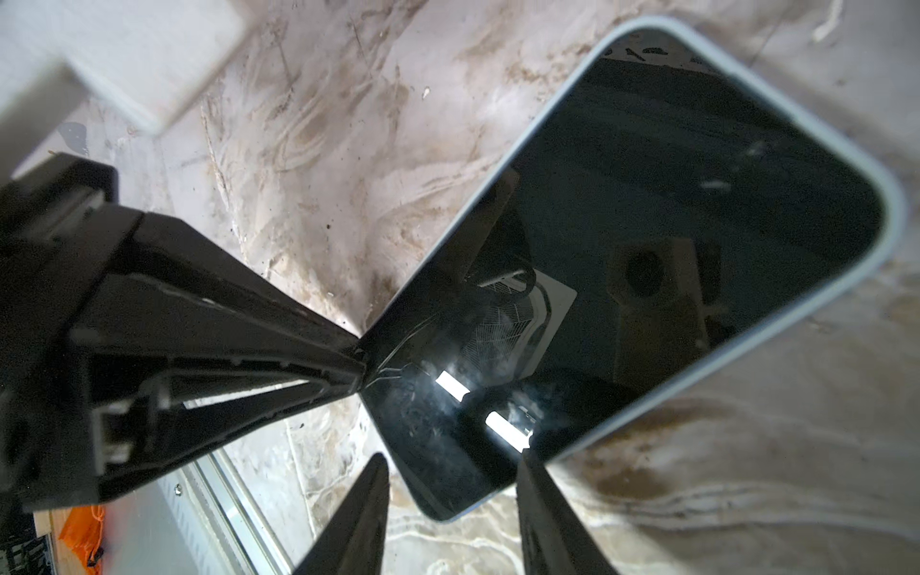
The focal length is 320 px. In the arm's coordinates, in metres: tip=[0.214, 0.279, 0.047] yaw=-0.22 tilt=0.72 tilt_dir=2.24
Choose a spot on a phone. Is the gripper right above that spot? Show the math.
Phone: at (678, 212)
Spot straight below the gripper: (493, 431)
Gap right in the picture ≈ 0.053 m
Gap up in the picture ≈ 0.068 m
Picture right, in the arm's axes = (cos(yaw), sin(yaw)) = (cos(-0.22), sin(-0.22)) = (0.976, -0.218)
Picture up, in the arm's axes = (-sin(yaw), cos(yaw)) = (0.218, 0.976)
Move = gap right × picture right + gap up × picture up = 0.053 × (0.976, -0.218) + 0.068 × (0.218, 0.976) = (0.067, 0.055) m
Goal = tip + move = (0.214, 0.279) + (0.067, 0.055) = (0.281, 0.334) m
Length of the move = √(0.067² + 0.055²) = 0.087 m
Lined up (within 0.02 m)? 0.087 ≥ 0.02, so no
